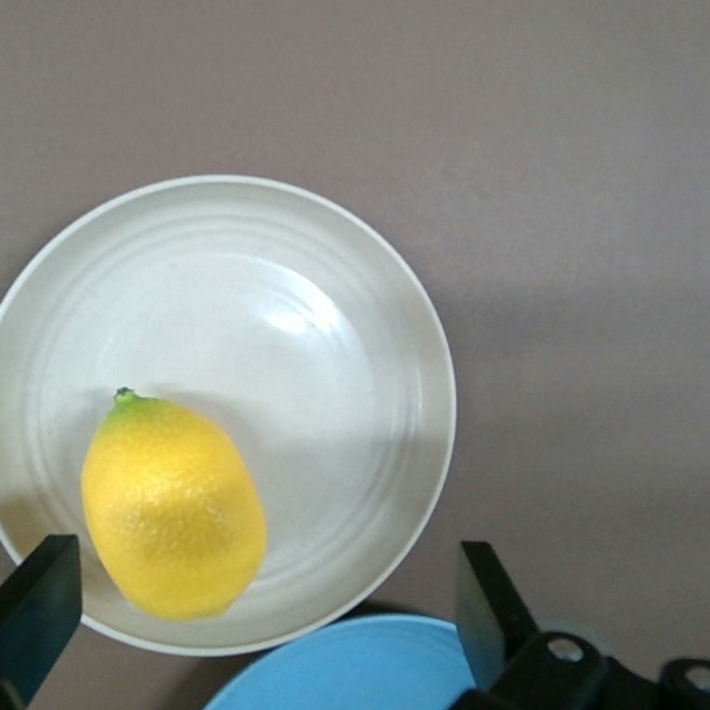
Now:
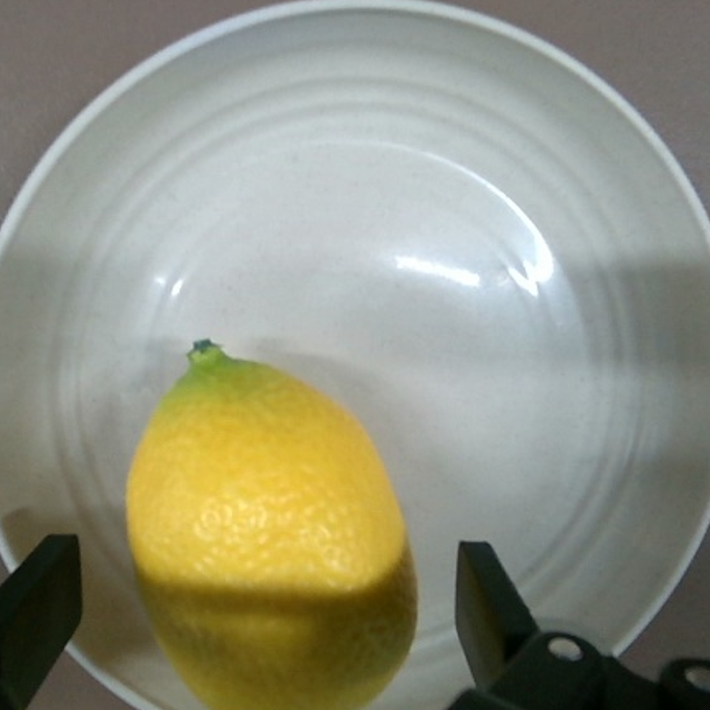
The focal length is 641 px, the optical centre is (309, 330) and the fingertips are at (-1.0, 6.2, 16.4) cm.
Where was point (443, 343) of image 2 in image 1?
[279, 376]
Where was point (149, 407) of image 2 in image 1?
[90, 432]
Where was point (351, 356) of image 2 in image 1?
[219, 389]
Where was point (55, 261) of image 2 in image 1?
[20, 344]
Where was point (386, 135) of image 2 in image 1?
[231, 248]
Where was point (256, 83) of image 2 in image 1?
[145, 224]
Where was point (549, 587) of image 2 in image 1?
[362, 527]
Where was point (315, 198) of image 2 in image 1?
[188, 290]
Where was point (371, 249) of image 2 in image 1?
[227, 320]
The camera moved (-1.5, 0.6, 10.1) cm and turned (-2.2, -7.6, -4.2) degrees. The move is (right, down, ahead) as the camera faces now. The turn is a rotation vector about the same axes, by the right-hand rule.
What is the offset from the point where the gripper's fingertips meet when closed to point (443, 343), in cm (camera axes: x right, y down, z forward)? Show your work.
In image 1: (279, 376)
Lens distortion: small
Without the rotation = (279, 376) rotated by (2.2, 7.6, 4.2) degrees = (362, 352)
Disparity in x = 362 - 443 = -81 px
Pixels from centre = 362 - 309 = 53 px
Depth = (focal length * move right - pixels from centre * move ahead) / disparity = (641 * (-1.5) - 53 * 10.1) / (-81) = (-961.5 - 535.3) / (-81) = -1496.8 / (-81) = 18.5 cm
Right of the camera = (x - centre x) * depth / focal length = (443 - 309) * 18.5 / 641 = 3.9 cm
Down from the camera = (y - centre y) * depth / focal length = (343 - 330) * 18.5 / 641 = 0.4 cm
Offset = (right, down, depth) - fingertips = (3.9, 0.4, 18.5) - (-1.0, 6.2, 16.4) = (4.9, -5.8, 2.1) cm
Is that point where the fingertips would close? no
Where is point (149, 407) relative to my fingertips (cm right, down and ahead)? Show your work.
In image 1: (90, 432)
Lens distortion: small, but there's too little parallax to triangulate reliably
Estimated depth ~ 17.2 cm
Right of the camera = (x - centre x) * depth / focal length = (149 - 309) * 17.2 / 641 = -4.3 cm
Down from the camera = (y - centre y) * depth / focal length = (407 - 330) * 17.2 / 641 = 2.1 cm
Offset = (right, down, depth) - fingertips = (-4.3, 2.1, 17.2) - (-1.0, 6.2, 16.4) = (-3.3, -4.1, 0.8) cm
Is that point where the fingertips would close? no
